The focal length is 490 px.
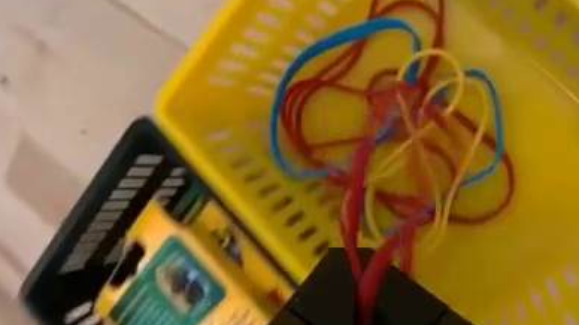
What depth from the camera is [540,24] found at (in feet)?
0.480

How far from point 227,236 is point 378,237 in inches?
2.39

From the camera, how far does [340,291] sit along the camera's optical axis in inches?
3.16

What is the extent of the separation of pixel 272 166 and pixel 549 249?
10.8 centimetres

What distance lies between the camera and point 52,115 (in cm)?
26.6

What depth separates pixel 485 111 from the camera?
177 millimetres

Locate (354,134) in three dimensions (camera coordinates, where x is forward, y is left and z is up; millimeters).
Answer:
(198, -27, 11)

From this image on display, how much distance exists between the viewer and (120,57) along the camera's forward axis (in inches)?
9.59

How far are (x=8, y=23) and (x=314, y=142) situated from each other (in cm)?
18.9

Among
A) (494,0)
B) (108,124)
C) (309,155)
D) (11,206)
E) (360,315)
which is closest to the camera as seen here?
(360,315)

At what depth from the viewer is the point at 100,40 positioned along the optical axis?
0.247 m

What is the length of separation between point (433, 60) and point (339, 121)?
0.044 m

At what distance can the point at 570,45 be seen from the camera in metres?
0.141

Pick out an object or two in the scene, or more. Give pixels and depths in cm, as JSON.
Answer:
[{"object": "crayon box", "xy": [173, 291], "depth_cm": 19.9}]

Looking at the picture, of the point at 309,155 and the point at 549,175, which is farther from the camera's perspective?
the point at 309,155

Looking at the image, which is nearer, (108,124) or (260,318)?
(260,318)

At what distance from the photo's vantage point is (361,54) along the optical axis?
193 mm

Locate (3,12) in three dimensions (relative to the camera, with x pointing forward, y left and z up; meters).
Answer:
(0.271, 0.156, 0.082)
